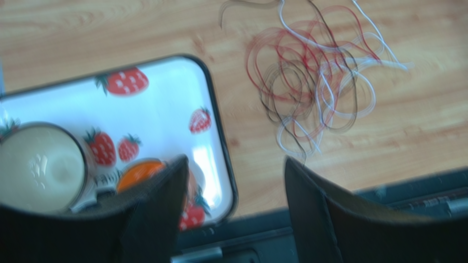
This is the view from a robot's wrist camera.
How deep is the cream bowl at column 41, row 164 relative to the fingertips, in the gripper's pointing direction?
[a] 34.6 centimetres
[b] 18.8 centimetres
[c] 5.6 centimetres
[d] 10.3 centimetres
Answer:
[d] 10.3 centimetres
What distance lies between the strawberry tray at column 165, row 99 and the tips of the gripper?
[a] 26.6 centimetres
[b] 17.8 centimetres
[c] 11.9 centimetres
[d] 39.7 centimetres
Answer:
[a] 26.6 centimetres
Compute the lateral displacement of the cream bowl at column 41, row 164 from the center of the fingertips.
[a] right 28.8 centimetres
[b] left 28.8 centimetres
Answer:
[b] left 28.8 centimetres
